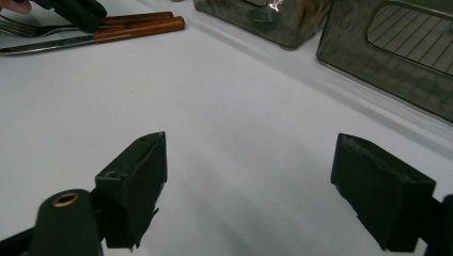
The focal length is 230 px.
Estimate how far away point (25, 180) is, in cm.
15.1
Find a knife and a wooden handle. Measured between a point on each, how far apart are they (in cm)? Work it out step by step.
Knife: at (172, 24), depth ≈ 25.1 cm
Wooden handle: at (109, 34), depth ≈ 24.6 cm
Offset in the image plane ≈ 6.8 cm
Depth offset = 25.1 - 24.6 = 0.5 cm
Distance = sqrt(offset in the image plane^2 + depth offset^2) = sqrt(6.8^2 + 0.5^2) = 6.8 cm
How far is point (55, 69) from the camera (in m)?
0.227
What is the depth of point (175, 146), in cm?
16.1
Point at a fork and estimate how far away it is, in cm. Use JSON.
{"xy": [12, 27], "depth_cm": 27.7}
